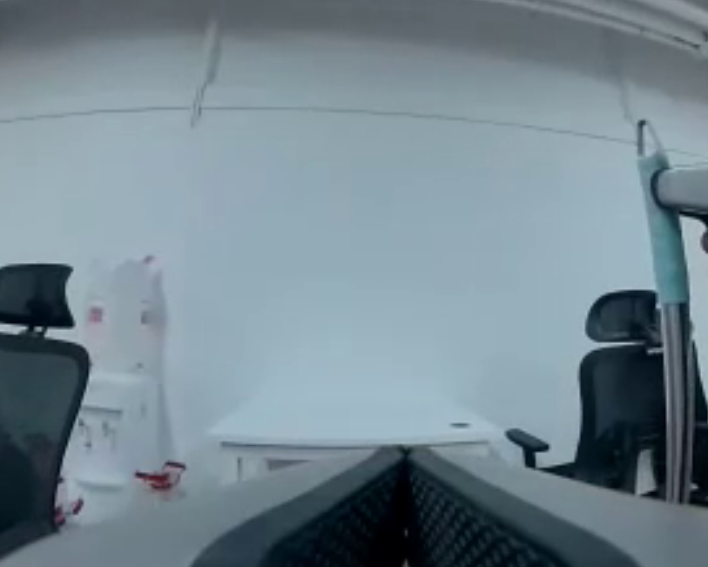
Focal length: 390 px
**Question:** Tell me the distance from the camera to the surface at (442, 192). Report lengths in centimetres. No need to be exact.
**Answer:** 176cm

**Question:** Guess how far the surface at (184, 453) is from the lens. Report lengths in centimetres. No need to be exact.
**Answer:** 160cm

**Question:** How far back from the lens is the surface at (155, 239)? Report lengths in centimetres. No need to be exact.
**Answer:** 170cm

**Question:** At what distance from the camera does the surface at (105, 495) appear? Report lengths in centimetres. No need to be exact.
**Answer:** 130cm

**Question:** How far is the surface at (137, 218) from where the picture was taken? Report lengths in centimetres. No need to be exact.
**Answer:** 170cm

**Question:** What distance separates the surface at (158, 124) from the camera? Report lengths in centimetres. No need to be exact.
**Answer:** 177cm

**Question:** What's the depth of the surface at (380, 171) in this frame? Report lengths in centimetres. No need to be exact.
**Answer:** 176cm

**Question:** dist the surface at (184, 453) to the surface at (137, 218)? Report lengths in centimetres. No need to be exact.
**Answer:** 106cm

